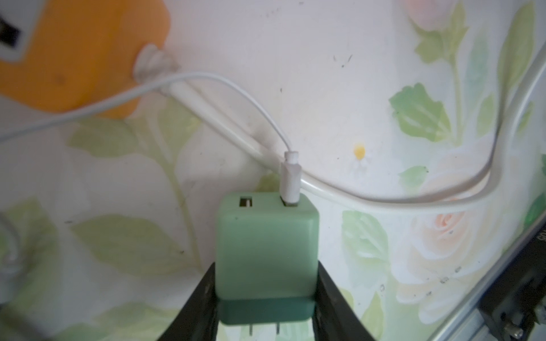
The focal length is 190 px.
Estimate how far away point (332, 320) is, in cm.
6.5
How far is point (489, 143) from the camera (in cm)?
13.7
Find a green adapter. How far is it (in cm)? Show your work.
Position in the image: (256, 301)
Endpoints: (215, 257), (317, 259)
Size in the image = √((317 - 215)² + (259 - 257)²) = 102 px
Actual size ≈ 4.1 cm
Distance from the camera = focal length · actual size / size in the image = 190 · 4.1 / 102 = 7.6 cm
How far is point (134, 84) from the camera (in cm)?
7.3
